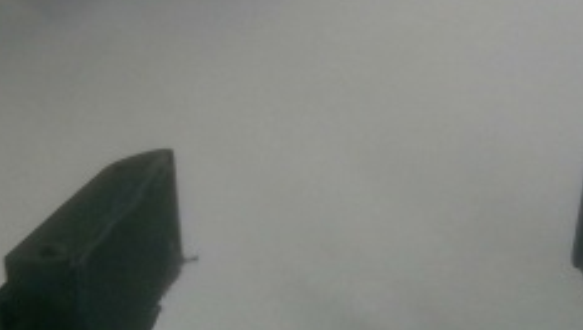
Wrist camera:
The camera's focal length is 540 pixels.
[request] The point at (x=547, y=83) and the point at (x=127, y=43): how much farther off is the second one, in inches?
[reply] That's about 1.5 in.
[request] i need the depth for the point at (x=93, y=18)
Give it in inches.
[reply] It's about 10.3 in away.
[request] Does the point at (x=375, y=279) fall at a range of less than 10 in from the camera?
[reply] Yes.
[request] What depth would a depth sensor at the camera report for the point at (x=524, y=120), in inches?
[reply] Around 7.8 in.
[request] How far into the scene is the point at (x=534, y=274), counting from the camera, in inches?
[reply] It's 6.2 in away.
